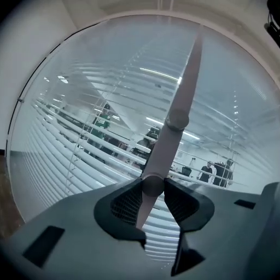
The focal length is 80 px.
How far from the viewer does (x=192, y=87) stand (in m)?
0.120

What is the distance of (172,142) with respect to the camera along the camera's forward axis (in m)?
0.107

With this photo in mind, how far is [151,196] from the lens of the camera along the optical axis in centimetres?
10.5

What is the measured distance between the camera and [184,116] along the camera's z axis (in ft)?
0.337

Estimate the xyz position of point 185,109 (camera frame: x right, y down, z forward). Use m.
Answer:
(0.074, -0.051, 0.117)

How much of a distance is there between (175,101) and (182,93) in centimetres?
2.4

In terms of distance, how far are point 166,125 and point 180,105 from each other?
1.80 inches

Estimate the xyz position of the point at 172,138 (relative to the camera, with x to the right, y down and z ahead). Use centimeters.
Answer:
(4.6, -0.2, 10.9)

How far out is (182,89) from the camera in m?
0.121

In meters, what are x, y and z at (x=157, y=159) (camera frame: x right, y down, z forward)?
(0.023, 0.026, 0.107)

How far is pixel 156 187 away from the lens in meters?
0.102

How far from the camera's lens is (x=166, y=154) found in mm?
106

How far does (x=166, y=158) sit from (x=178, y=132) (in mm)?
43

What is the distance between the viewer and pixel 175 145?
0.106 metres

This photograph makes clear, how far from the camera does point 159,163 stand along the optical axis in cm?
10.9
